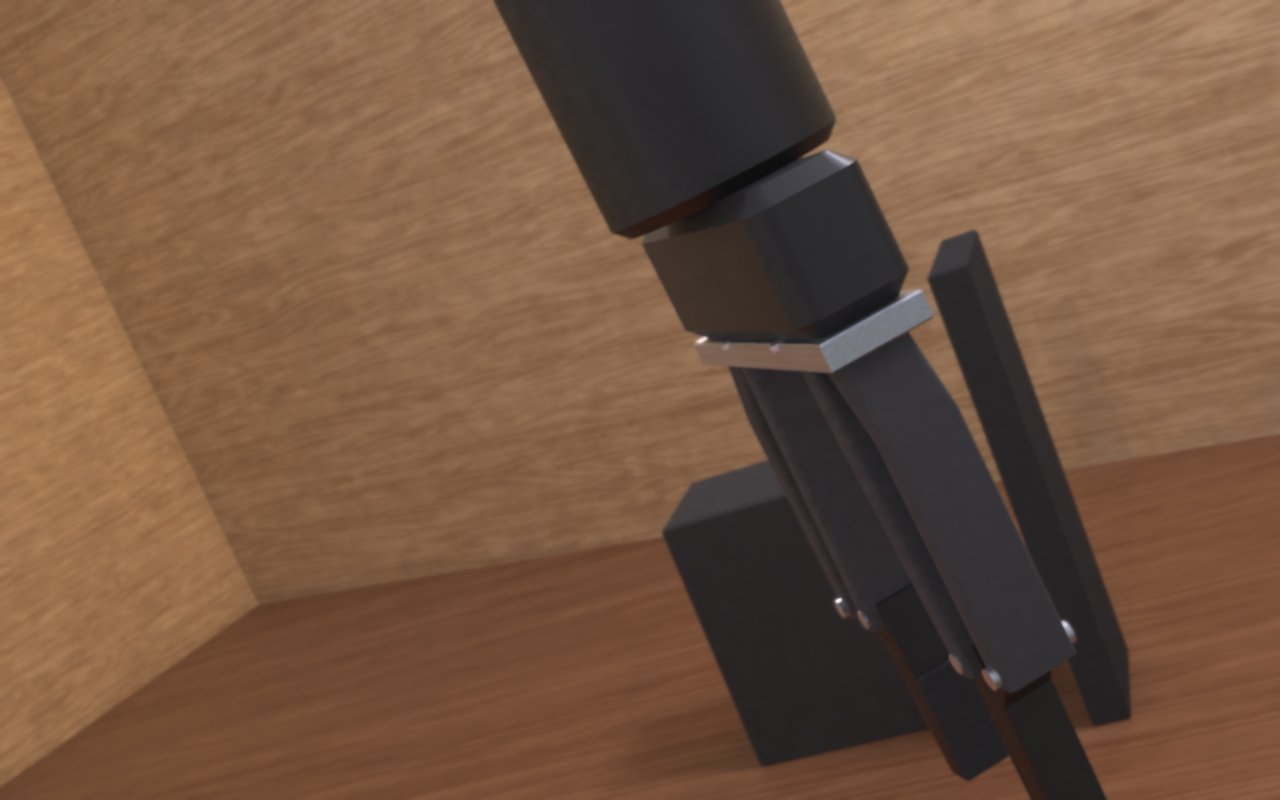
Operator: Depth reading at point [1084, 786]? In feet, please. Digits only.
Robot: 1.1
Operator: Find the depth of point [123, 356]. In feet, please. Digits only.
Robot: 13.2
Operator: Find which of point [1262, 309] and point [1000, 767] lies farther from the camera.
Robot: point [1262, 309]
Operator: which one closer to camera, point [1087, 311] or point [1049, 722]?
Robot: point [1049, 722]
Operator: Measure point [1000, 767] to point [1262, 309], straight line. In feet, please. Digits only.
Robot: 3.2
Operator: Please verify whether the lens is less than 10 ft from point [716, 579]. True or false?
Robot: true
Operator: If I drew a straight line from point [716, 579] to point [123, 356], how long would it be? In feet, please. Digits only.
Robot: 7.8
